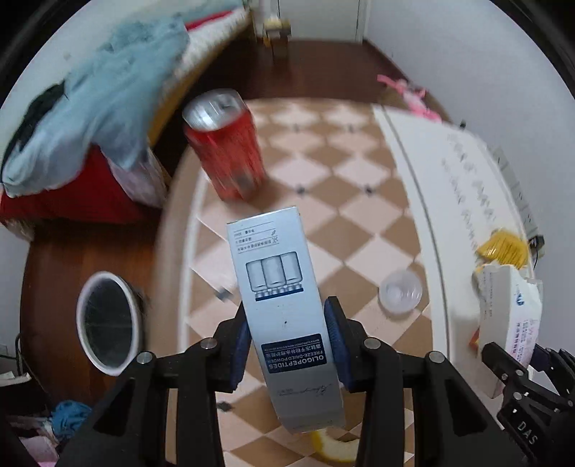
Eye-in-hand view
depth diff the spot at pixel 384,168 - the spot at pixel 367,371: 20.6 centimeters.
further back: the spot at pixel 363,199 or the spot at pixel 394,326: The spot at pixel 363,199.
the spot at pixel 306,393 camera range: 8.8 centimeters.
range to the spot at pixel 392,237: 23.4 centimeters.
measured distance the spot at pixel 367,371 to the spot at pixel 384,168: 27.5 centimeters.
